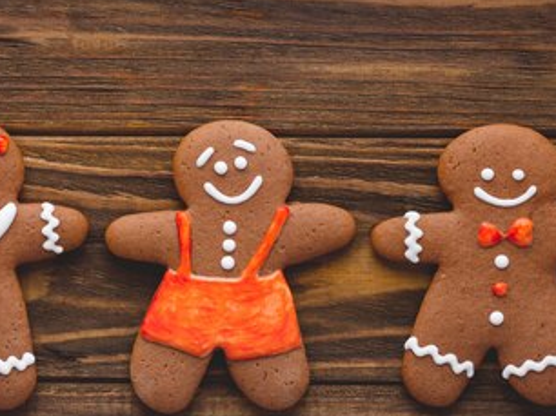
From the camera, how far is the gingerbread cookie head located at x=233, y=166? Answer: Approximately 67.4 centimeters
Please report the distance between the lens and the orange icing overalls located at x=224, y=306. Answer: Approximately 67.0 centimeters
Q: distance between the gingerbread cookie head located at x=233, y=166 and the gingerbread cookie located at x=226, y=269? Answer: Approximately 3.6 centimeters
Let me know the depth of the gingerbread cookie located at x=226, y=269. Answer: Approximately 67.1 centimeters
